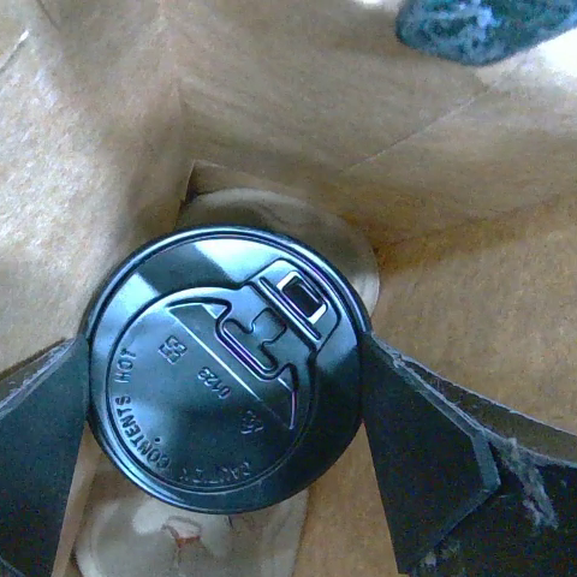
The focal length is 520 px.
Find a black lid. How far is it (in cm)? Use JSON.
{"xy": [226, 323], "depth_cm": 14.8}
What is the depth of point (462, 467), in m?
0.081
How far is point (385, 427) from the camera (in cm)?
12.1
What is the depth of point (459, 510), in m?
0.082
